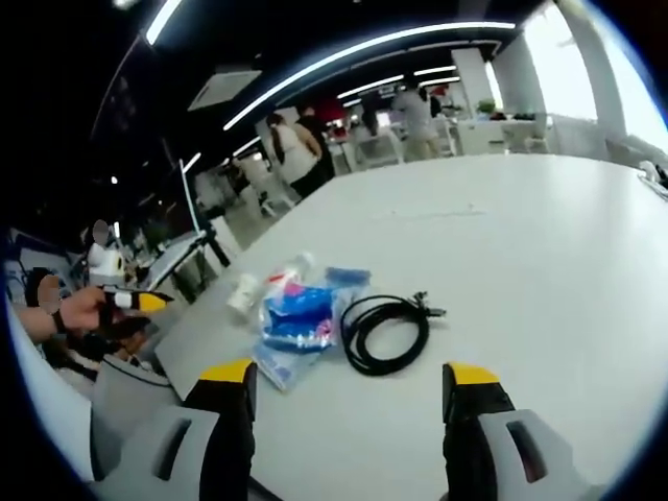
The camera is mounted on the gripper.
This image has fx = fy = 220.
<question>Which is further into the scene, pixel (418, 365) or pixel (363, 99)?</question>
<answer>pixel (363, 99)</answer>
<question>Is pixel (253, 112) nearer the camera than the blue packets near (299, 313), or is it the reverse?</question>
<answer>blue packets near (299, 313)</answer>
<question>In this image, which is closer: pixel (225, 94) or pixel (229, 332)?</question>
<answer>pixel (229, 332)</answer>
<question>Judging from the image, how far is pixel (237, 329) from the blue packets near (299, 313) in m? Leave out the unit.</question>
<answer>0.17</answer>
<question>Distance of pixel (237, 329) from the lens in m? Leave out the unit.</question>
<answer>0.38</answer>
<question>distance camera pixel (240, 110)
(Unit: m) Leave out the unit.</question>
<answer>3.28</answer>
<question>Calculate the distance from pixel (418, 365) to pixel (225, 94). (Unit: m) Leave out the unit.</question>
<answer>3.68</answer>
